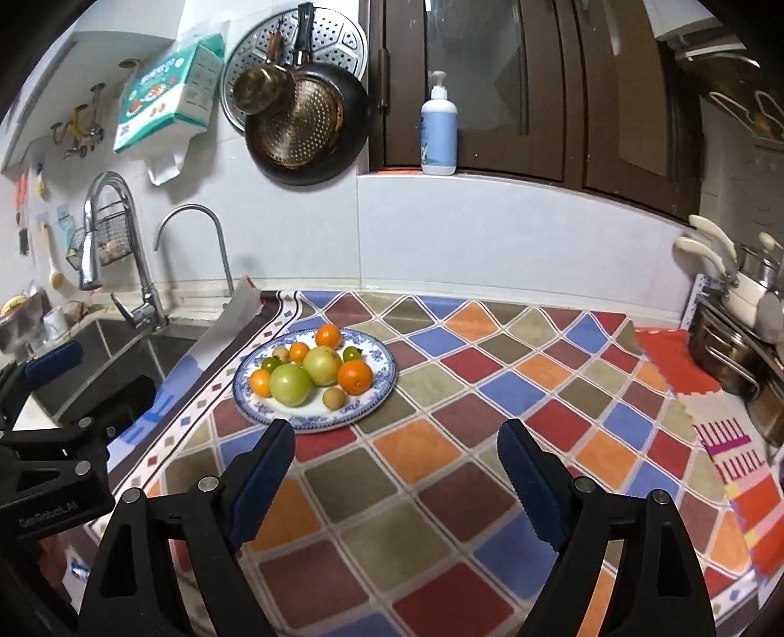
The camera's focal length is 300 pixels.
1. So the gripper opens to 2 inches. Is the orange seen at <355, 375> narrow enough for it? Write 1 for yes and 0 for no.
1
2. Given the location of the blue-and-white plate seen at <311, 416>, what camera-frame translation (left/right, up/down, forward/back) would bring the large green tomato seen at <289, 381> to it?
right: 1.0 inches; down: 1.5 inches; back: 0.2 inches
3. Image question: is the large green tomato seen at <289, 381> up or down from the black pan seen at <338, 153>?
down
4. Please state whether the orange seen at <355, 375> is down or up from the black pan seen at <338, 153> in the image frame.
down
